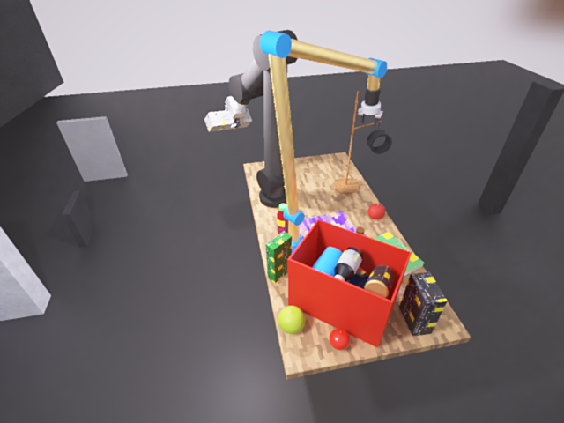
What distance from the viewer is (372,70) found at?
1088 millimetres

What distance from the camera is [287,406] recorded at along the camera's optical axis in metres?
1.600

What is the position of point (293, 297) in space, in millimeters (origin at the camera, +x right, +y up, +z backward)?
(35, -271, -1064)

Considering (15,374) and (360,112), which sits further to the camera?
(15,374)

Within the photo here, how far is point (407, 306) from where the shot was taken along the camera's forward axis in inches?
40.43

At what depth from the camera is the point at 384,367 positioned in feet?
5.690

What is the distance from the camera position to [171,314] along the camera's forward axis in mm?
1999

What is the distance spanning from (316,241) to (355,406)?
960 millimetres

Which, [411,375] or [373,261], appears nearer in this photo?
[373,261]

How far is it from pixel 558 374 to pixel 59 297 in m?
2.818

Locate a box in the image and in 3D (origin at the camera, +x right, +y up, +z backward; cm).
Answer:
(422,303), at (38.7, -25.4, -93.0)

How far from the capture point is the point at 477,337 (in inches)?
72.97

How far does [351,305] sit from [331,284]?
3.25 inches

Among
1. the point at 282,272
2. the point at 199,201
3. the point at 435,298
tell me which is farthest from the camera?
the point at 199,201

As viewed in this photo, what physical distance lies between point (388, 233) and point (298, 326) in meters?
0.557

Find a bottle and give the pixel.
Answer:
(348, 263)

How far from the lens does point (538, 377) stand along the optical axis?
1.685 meters

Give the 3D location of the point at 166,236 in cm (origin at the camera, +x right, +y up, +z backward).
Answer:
(-85.5, -18.7, -251.3)

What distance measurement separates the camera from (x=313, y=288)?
982mm
